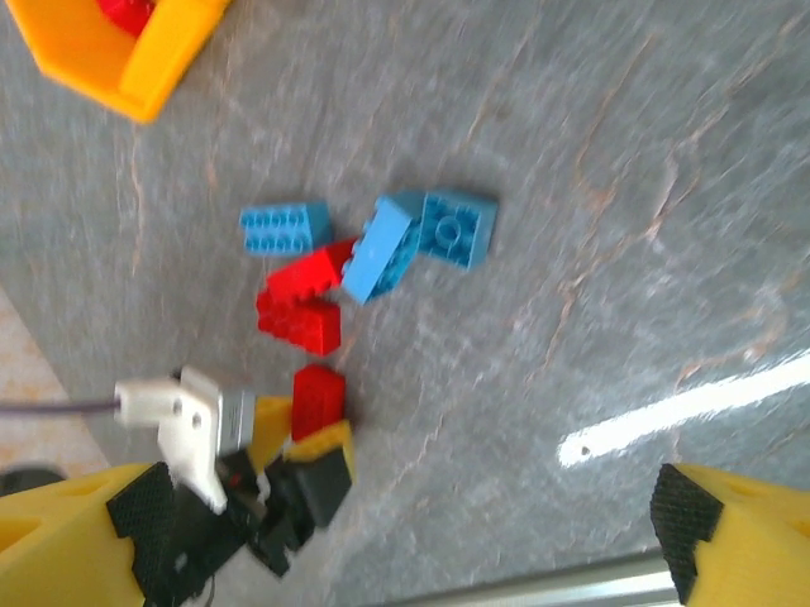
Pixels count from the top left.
Imagine a barrier running down the left edge of the frame. Which would be nearer to it sideways, the studs-up blue lego at column 280, row 230 or the small blue brick at column 457, row 218? Answer: the studs-up blue lego
If a finger tracing straight across the picture must touch the small blue brick at column 457, row 218 before the studs-up blue lego at column 280, row 230, does it start from the left or right? Answer: right
